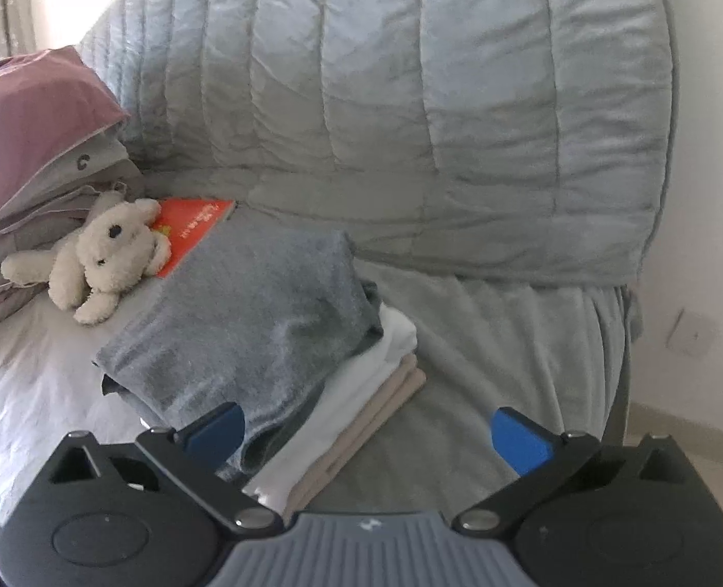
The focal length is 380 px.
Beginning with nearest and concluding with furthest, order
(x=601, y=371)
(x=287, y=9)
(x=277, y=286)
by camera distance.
(x=277, y=286), (x=601, y=371), (x=287, y=9)

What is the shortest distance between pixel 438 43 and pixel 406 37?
41 mm

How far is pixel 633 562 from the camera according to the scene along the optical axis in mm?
35

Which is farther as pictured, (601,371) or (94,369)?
(94,369)

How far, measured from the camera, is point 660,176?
290 mm

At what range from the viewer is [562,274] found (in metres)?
0.358

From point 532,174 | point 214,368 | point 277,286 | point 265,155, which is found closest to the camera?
point 214,368

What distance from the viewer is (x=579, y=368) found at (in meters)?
0.297

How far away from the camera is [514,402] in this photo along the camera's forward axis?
0.282m

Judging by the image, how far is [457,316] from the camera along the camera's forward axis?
0.360 m

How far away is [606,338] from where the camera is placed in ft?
1.078

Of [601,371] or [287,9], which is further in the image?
[287,9]

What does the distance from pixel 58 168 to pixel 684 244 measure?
1.079m

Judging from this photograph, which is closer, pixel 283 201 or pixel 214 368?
pixel 214 368

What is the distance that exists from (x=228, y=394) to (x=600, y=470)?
0.186 metres

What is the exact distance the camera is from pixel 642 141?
273 millimetres

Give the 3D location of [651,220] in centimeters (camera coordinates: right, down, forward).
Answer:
(31.7, -8.5, 32.7)

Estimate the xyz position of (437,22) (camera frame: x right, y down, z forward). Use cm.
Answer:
(7.9, -29.2, 33.0)

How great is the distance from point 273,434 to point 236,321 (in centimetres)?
8.6

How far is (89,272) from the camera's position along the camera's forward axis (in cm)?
45.8

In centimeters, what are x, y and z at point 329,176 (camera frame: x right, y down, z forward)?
(-4.3, -15.8, 49.7)

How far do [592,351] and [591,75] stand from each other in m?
0.263

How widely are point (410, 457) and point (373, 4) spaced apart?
1.562ft
